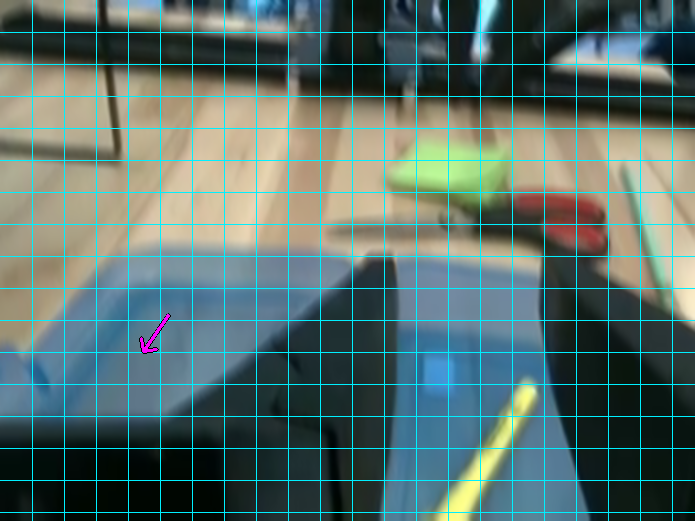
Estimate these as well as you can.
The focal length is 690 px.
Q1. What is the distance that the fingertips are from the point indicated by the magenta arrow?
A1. Approx. 270 millimetres.

